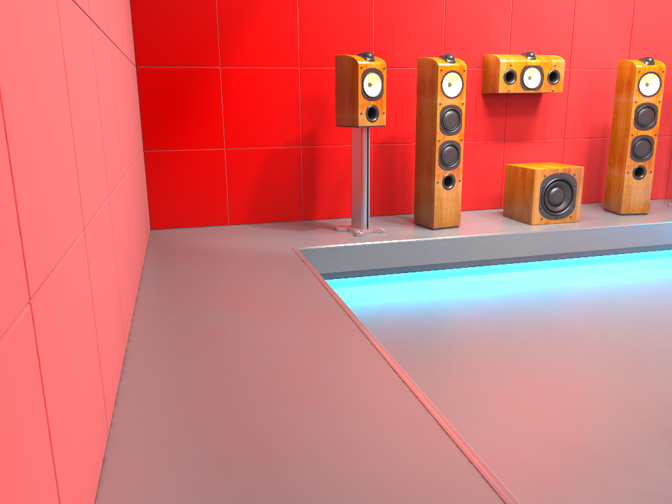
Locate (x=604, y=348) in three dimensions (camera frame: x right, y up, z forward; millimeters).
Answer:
(1135, -409, 2458)

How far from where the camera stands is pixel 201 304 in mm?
2309

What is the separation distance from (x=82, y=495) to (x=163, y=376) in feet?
2.16

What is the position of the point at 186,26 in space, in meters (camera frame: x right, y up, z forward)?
(-0.90, 1.36, 3.51)

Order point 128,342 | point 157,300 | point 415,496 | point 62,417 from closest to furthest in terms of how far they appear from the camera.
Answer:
point 62,417 < point 415,496 < point 128,342 < point 157,300

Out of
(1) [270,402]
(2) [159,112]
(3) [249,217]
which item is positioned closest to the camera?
(1) [270,402]

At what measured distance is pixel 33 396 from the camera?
30.4 inches

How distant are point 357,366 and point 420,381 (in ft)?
1.74

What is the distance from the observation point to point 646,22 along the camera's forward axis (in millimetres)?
4305

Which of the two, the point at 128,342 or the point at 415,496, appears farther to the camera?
the point at 128,342

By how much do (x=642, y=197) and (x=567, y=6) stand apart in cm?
145

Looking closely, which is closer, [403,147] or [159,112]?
[159,112]

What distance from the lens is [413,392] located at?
5.17 feet

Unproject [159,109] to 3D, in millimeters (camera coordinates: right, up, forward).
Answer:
(-1082, 877, 3574)

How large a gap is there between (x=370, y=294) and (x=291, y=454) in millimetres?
1924

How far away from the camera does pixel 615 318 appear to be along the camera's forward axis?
2.80 m

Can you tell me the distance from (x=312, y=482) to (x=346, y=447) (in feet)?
0.48

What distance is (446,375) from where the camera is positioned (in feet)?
7.33

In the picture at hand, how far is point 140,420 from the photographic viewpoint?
145 centimetres

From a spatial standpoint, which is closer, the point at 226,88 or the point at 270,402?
the point at 270,402

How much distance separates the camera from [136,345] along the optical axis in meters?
1.91

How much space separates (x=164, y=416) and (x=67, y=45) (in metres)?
0.90

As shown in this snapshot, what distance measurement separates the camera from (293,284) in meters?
2.55
